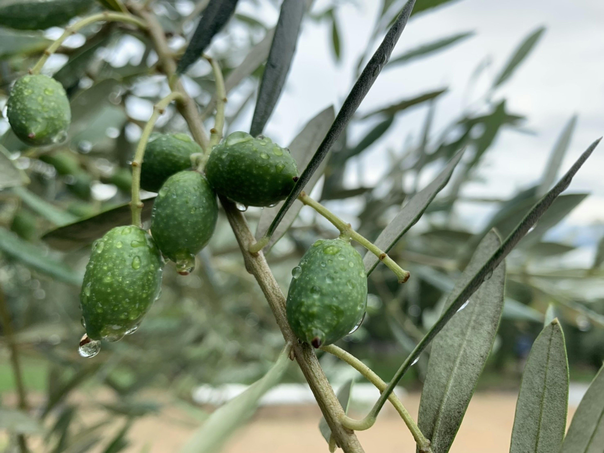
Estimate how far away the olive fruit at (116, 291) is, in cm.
8.3
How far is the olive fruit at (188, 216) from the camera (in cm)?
8.6
